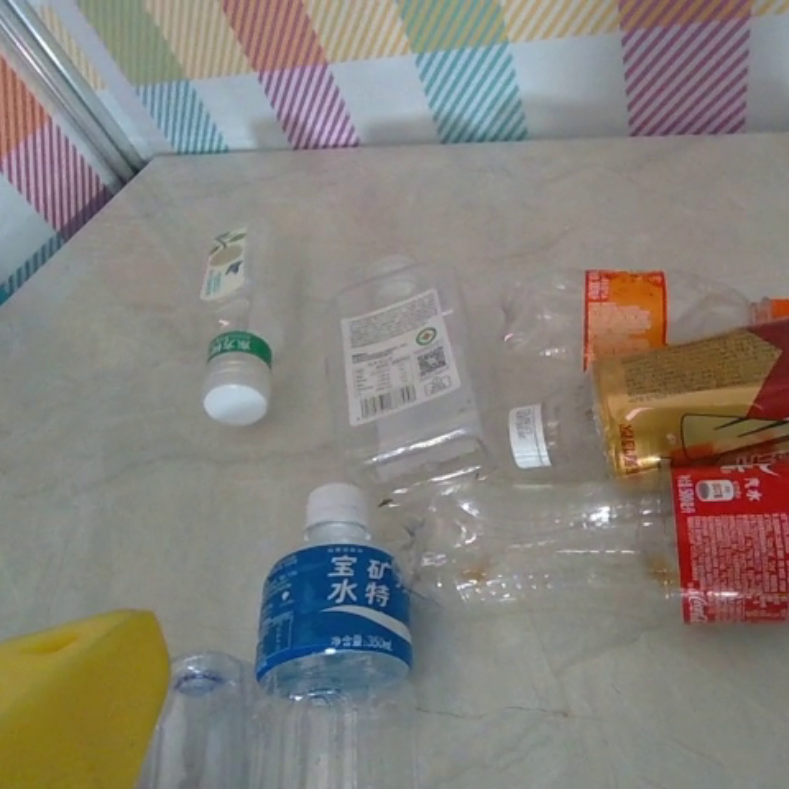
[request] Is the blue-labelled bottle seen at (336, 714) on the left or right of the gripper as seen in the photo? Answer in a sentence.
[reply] The blue-labelled bottle seen at (336, 714) lies to the gripper's left.
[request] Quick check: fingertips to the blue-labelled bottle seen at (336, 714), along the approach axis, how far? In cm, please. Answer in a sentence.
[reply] For the fingertips to be even with the blue-labelled bottle seen at (336, 714), the arm must advance 12.8 cm.
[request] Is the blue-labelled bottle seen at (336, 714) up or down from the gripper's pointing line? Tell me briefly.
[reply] Move the gripper down.
